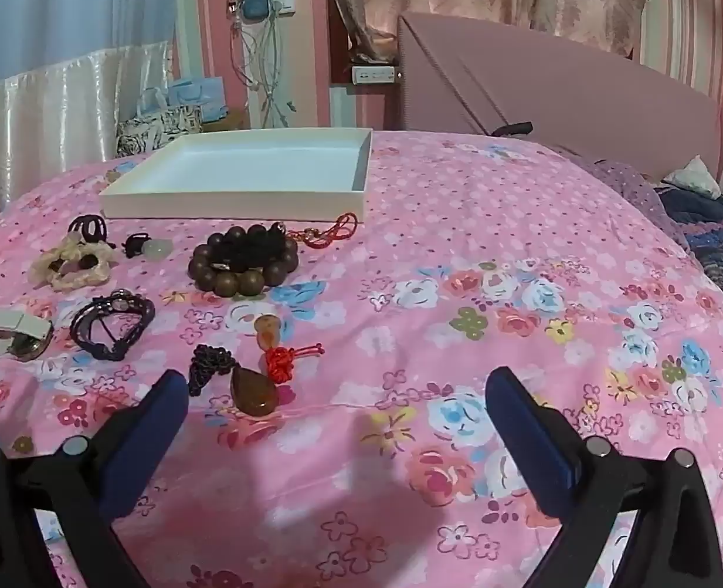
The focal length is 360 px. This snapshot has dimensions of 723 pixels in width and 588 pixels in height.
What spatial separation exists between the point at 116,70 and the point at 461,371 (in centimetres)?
87.8

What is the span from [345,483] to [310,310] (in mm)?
129

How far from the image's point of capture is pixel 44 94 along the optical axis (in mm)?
424

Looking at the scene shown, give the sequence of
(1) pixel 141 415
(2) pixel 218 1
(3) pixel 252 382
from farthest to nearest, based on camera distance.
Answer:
(2) pixel 218 1
(3) pixel 252 382
(1) pixel 141 415

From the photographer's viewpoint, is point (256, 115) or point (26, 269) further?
point (256, 115)

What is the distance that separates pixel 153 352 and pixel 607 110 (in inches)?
64.39

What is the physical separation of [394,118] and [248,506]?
4.221 feet

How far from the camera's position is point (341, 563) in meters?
0.126

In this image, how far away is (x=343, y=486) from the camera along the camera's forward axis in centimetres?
15.6

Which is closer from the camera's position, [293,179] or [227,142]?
[293,179]

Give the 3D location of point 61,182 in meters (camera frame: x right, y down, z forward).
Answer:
(-0.551, -0.195, 0.471)

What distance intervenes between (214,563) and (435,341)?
0.182 m

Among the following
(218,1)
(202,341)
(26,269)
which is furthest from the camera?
(218,1)

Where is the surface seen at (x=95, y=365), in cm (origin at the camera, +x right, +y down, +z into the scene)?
(-17.9, 5.3, 19.5)

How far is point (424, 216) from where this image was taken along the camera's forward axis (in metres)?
0.362

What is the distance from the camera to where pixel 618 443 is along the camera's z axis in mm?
164

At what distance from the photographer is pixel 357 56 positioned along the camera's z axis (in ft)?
3.384

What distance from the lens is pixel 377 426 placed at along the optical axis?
183 millimetres

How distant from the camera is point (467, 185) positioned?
415 millimetres

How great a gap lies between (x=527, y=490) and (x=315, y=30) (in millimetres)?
1276

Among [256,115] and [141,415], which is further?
[256,115]

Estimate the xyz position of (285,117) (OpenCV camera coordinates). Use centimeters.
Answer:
(-25.9, -61.7, 113.8)

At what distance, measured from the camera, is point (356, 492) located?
0.154 meters
